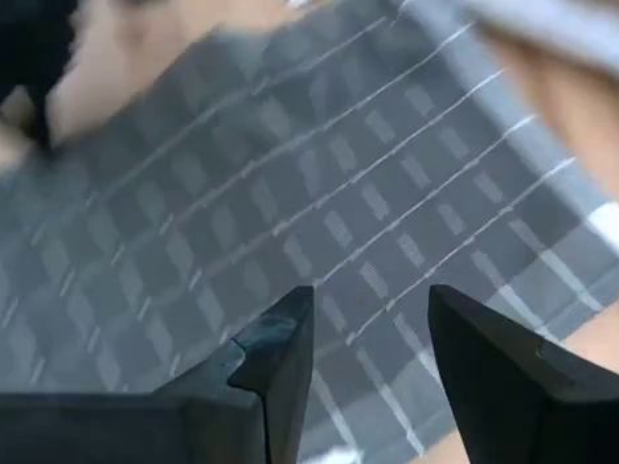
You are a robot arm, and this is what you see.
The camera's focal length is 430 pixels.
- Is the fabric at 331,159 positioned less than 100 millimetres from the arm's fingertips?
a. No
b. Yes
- a. No
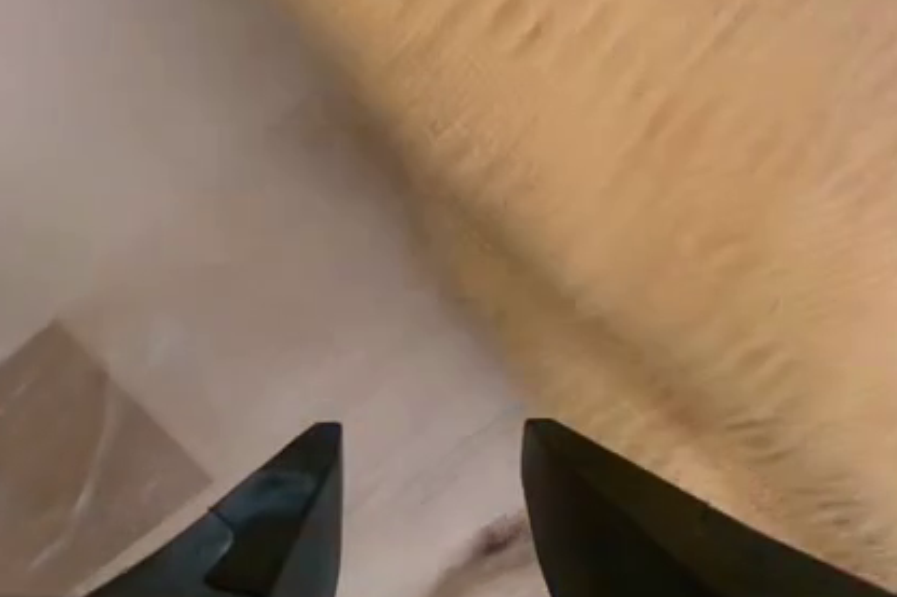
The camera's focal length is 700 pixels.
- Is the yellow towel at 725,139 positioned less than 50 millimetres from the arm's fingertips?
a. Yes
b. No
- b. No
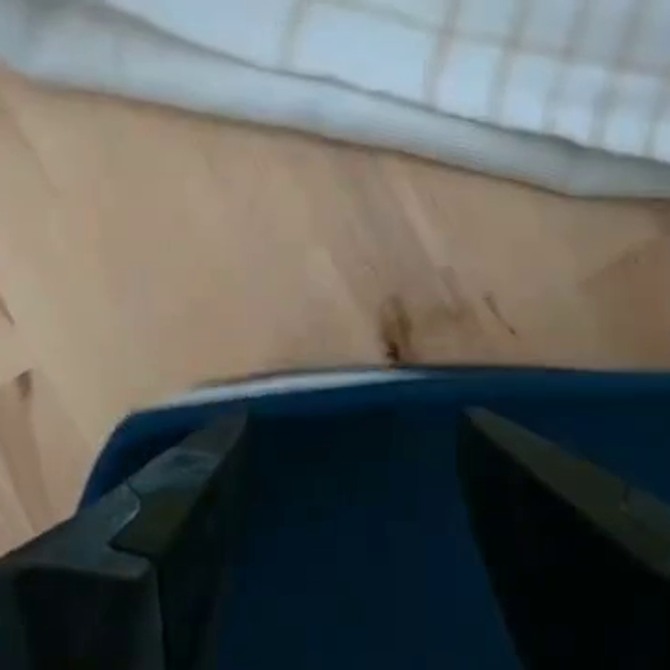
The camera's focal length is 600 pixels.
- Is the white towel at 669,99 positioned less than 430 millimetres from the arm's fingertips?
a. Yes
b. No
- a. Yes
